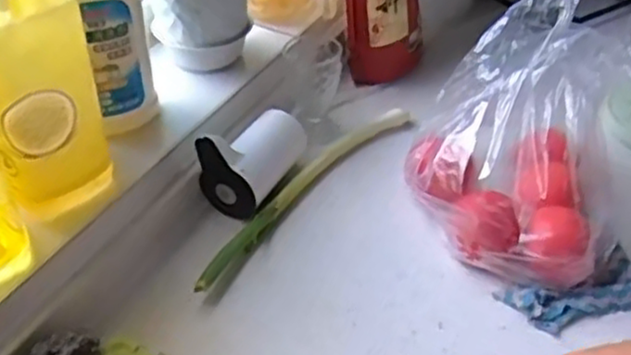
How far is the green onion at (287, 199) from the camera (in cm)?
78.0
